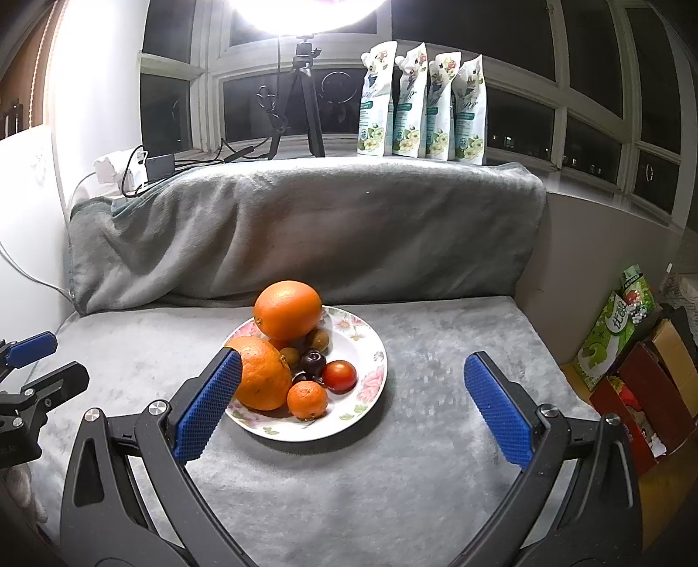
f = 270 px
Tell me the distance from the camera to the red tomato at (339, 376). Roughly is fine. -> 10 inches
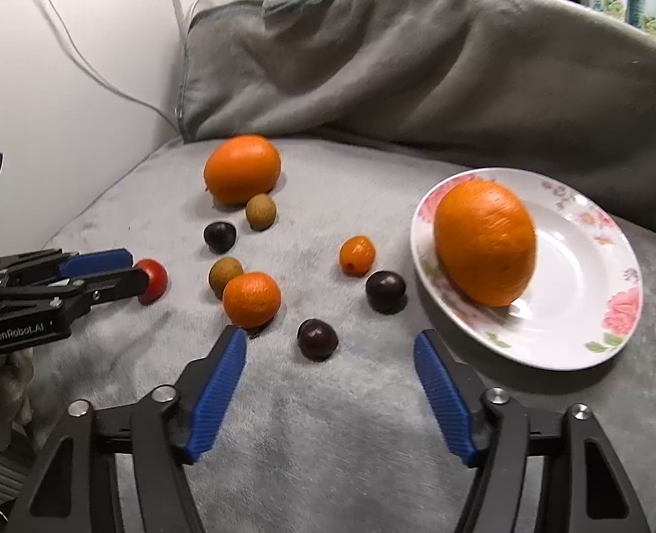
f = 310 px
Tell me the distance from the camera to the small kumquat at (356, 253). Roughly is fine. -> 8 inches
